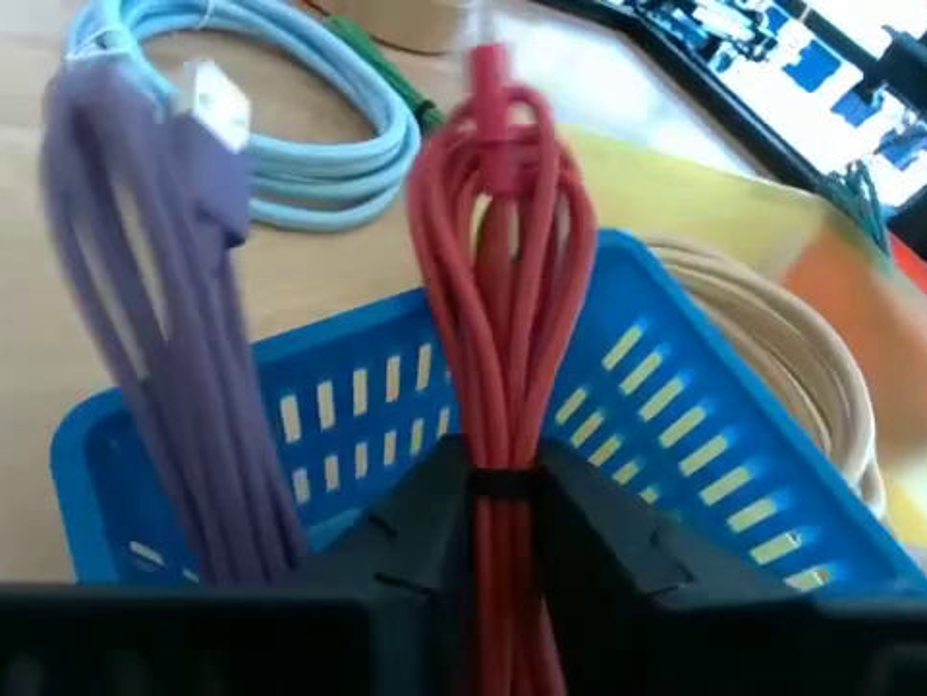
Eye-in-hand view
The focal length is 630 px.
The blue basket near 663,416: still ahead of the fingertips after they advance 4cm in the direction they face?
No.
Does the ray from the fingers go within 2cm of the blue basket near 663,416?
No.
